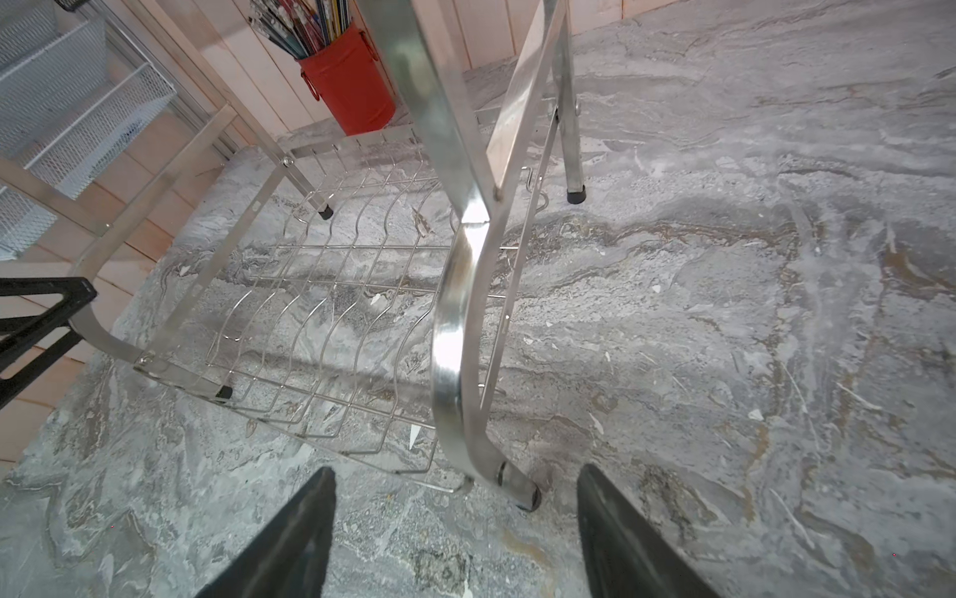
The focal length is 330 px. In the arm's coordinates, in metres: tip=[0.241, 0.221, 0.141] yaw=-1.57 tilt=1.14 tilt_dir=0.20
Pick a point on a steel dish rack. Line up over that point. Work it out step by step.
Steel dish rack: at (343, 335)
Going straight down, the gripper lands at: (539, 517)
Gap right in the image ≈ -0.164 m
Gap up in the image ≈ 0.144 m
Image right, in the arm's axes = (cos(yaw), sin(yaw)) = (cos(-1.57), sin(-1.57)) = (0.001, -1.000)
Image up, in the arm's axes = (-sin(yaw), cos(yaw)) = (1.000, 0.001)
Move = gap right × image right + gap up × image up = -0.164 × (0.001, -1.000) + 0.144 × (1.000, 0.001) = (0.144, 0.164) m
Goal = tip + move = (0.241, 0.221) + (0.144, 0.164) = (0.385, 0.385) m
Length of the move = √(0.144² + 0.164²) = 0.218 m
Lined up to begin with (within 0.02 m)? 0.218 ≥ 0.02, so no
